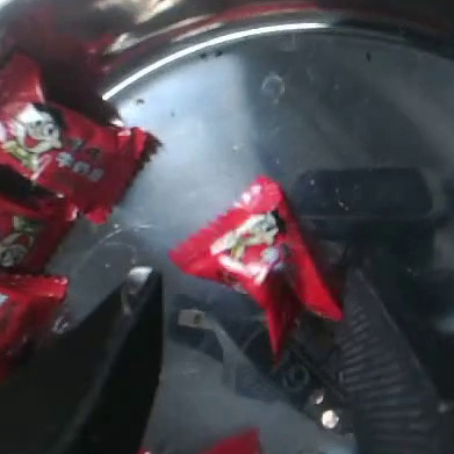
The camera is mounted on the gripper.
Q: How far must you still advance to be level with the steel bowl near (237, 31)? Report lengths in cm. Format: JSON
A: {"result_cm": 4.7}
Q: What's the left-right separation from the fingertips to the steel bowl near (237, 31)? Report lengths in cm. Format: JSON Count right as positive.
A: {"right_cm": -0.4}
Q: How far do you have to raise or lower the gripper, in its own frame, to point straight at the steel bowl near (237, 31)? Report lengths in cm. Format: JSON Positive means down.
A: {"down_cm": -5.1}
